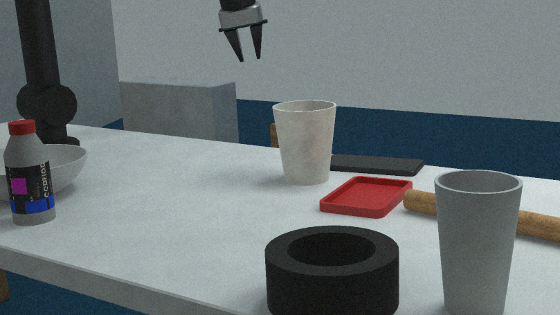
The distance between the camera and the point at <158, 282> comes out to 65.2 centimeters.
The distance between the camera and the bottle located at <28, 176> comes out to 81.1 centimeters.
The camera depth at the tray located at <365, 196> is 86.8 centimeters.
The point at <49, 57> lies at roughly 106.6 centimeters from the camera.
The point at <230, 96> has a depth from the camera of 228.7 centimeters.
